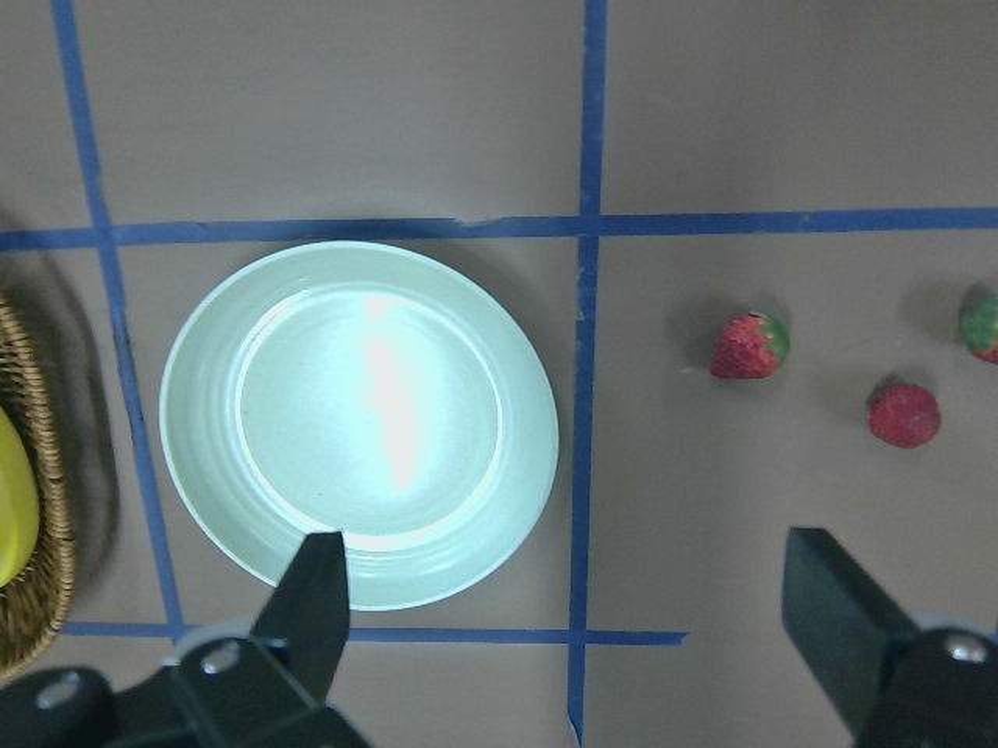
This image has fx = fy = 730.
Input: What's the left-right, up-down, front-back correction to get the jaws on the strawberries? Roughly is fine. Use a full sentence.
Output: Along the gripper's own axes, the strawberries are offset from the fingertips by 93 millimetres right, 14 millimetres up and 181 millimetres forward.
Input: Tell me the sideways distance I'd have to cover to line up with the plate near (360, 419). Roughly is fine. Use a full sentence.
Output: Seen from the wrist camera, the plate is offset from the fingertips by 93 millimetres left.
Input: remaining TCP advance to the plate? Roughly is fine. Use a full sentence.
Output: Only counting the approach direction, the plate is forward of the fingertip plane by 210 millimetres.
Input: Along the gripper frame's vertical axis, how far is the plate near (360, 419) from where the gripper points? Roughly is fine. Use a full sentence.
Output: The TCP, moving up or down in the tool frame to center on the plate near (360, 419), needs to go 30 millimetres down.
